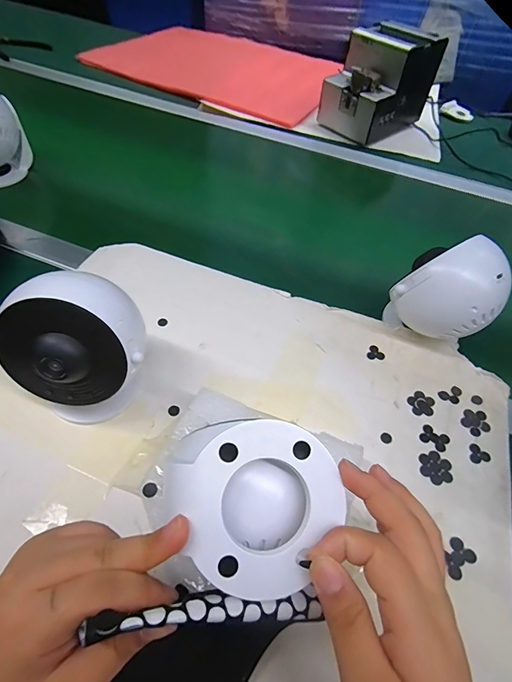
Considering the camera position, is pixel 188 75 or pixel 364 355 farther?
pixel 188 75

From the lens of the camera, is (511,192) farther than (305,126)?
No

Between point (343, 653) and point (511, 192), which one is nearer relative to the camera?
point (343, 653)

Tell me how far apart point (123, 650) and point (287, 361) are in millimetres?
268

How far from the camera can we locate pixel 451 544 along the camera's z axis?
0.965 ft

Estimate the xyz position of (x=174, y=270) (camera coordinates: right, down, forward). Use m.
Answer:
(-0.098, -0.085, 0.448)

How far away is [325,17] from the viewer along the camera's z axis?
91.8 cm

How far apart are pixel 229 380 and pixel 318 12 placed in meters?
1.033

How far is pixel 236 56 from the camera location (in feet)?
3.112

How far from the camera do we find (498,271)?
0.337 m

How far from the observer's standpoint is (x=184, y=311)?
417mm

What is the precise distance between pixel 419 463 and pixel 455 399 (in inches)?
3.38

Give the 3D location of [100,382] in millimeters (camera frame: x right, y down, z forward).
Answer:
(-125, 33, 297)

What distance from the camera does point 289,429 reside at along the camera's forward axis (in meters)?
0.203

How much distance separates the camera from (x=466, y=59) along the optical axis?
0.872 meters

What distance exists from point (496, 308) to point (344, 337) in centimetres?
14.4

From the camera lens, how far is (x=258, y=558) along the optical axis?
7.36 inches

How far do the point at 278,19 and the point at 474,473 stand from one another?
44.57 inches

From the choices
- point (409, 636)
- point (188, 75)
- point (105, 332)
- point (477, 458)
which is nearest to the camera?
point (409, 636)

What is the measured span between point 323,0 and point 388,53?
1.325 feet

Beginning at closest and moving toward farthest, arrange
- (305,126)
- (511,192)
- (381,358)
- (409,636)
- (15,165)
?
(409,636), (381,358), (15,165), (511,192), (305,126)

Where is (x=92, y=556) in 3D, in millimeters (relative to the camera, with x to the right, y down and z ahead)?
(-77, 101, 174)

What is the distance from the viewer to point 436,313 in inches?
13.97
